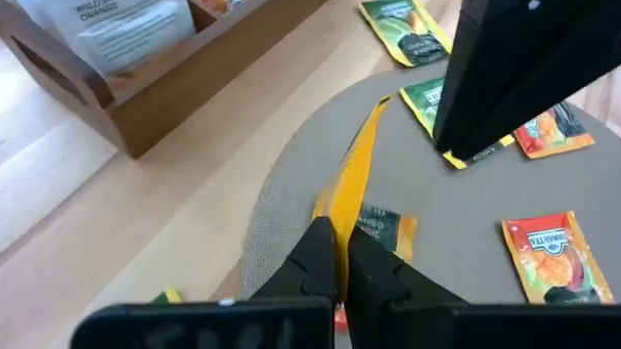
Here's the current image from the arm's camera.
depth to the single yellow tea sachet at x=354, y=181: 4.1 in.
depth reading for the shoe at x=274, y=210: Not found.
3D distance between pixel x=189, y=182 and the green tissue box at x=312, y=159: Not in view.
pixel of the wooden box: x=133, y=102
